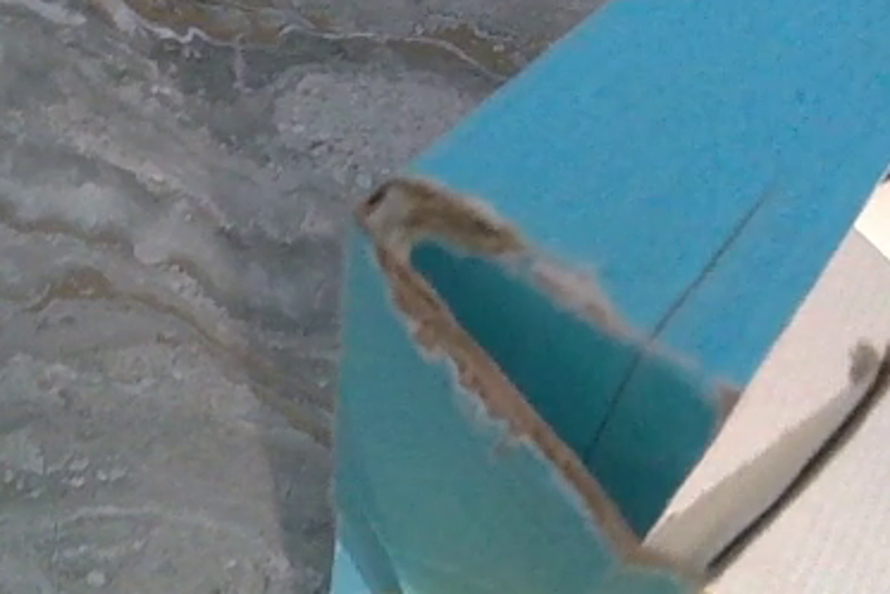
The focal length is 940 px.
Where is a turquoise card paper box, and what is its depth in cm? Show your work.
Pixel: (571, 287)
Edges: (451, 131), (790, 312)
Size in the image = √((790 - 451)² + (312 - 131)²) = 384 px
Real size ≈ 2.6 cm
Distance from the camera = focal length × real size / size in the image = 940 × 2.6 / 384 = 6.4 cm
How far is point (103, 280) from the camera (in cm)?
18.0
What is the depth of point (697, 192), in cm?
6.6
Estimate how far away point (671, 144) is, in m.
0.069
